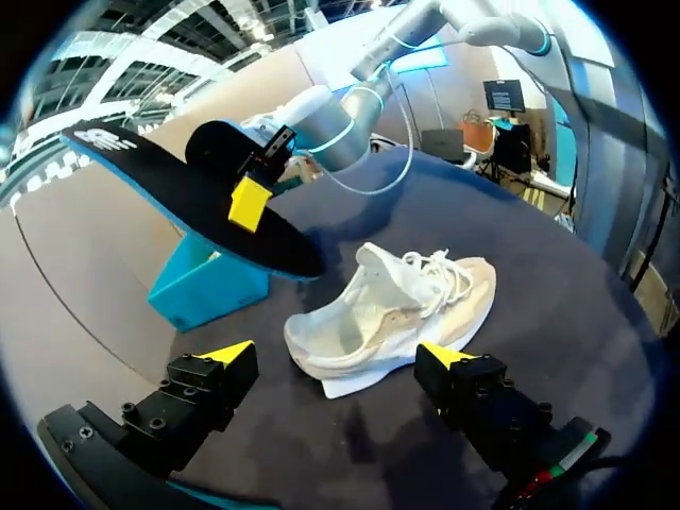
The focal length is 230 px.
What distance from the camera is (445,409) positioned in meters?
0.070

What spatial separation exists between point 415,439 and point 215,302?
0.459 m

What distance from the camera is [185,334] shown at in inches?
18.68

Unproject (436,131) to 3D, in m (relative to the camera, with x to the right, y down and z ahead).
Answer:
(0.686, -0.904, 1.275)

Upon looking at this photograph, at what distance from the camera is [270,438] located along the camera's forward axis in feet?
0.758

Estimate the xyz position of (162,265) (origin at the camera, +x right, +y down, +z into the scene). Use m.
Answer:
(-1.716, 0.044, 1.702)

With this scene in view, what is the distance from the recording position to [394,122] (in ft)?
6.156

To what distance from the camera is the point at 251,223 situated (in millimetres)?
143

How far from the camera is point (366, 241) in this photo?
1.605 ft

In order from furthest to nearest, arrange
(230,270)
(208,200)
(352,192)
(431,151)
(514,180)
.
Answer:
(514,180) > (431,151) > (352,192) > (230,270) > (208,200)

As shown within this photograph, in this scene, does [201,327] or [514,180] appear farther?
[514,180]

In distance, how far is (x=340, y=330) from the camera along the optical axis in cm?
25.8

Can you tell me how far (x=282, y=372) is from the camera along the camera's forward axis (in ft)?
1.032

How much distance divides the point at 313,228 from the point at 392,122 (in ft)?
6.198

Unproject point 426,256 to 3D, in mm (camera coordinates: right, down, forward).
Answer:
(162, -7, 390)

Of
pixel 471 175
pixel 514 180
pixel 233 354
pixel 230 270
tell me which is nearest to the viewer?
pixel 233 354

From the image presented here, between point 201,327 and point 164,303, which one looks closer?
point 164,303

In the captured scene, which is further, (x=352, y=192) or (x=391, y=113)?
(x=391, y=113)

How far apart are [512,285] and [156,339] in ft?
6.861

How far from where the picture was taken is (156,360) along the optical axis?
115.2cm

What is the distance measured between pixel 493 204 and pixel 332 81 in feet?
6.057

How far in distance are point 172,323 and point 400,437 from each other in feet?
1.865

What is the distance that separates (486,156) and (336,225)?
63.18 inches
